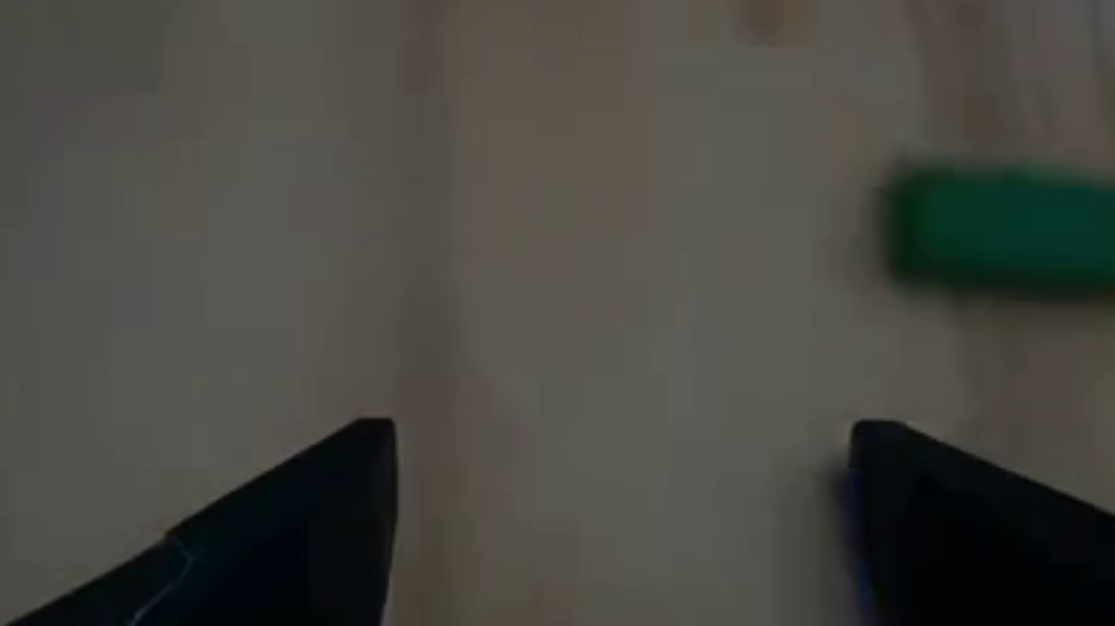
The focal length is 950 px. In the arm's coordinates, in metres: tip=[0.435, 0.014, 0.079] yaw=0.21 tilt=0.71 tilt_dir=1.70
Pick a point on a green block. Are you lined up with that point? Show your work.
Green block: pixel (1037, 232)
Going straight down, the gripper lands at: (561, 536)
Offset right in the image ≈ 0.105 m
Offset up in the image ≈ 0.065 m
Image right, in the arm's axes = (cos(yaw), sin(yaw)) = (cos(0.21), sin(0.21)) = (0.978, 0.208)
Image up, in the arm's axes = (-sin(yaw), cos(yaw)) = (-0.208, 0.978)
Move = offset right · image right + offset up · image up = 0.105 · (0.978, 0.208) + 0.065 · (-0.208, 0.978) = (0.089, 0.085) m
Goal = tip + move = (0.435, 0.014) + (0.089, 0.085) = (0.524, 0.099) m
Distance to move = √(0.089² + 0.085²) = 0.123 m
Lined up (within 0.02 m)? 0.123 ≥ 0.02, so no
